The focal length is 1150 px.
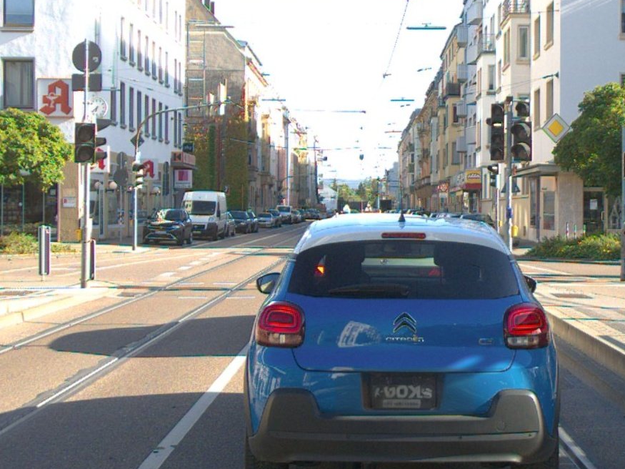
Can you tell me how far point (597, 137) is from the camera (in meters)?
37.9

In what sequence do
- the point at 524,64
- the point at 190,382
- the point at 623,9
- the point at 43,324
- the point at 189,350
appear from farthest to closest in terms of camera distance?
1. the point at 524,64
2. the point at 623,9
3. the point at 43,324
4. the point at 189,350
5. the point at 190,382

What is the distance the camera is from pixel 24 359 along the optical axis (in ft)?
39.9

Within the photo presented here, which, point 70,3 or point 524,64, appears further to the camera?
point 524,64

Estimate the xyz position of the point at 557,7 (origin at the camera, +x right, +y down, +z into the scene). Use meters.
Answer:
(10.42, -9.21, 48.26)

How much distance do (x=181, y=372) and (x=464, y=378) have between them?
19.1 ft

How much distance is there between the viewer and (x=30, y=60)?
48733 millimetres

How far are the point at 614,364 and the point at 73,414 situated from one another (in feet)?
15.7

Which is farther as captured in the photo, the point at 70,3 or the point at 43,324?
the point at 70,3

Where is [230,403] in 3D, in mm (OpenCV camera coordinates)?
(-644, 1276, 9252)

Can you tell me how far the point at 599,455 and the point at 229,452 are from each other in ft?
7.89

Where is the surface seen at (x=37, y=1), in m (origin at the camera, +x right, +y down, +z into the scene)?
(-11.33, -9.21, 48.55)

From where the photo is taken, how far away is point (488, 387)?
5.76 m

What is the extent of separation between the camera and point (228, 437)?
7852 millimetres

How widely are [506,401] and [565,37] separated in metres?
43.8

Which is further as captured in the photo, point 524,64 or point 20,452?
point 524,64

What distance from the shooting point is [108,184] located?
53.7 meters

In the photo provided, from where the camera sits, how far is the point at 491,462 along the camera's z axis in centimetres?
675

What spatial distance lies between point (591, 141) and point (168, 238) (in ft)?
68.1

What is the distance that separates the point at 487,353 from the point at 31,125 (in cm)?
3598

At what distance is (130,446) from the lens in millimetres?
7496

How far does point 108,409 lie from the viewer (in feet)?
30.2

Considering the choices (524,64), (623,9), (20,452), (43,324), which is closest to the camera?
(20,452)
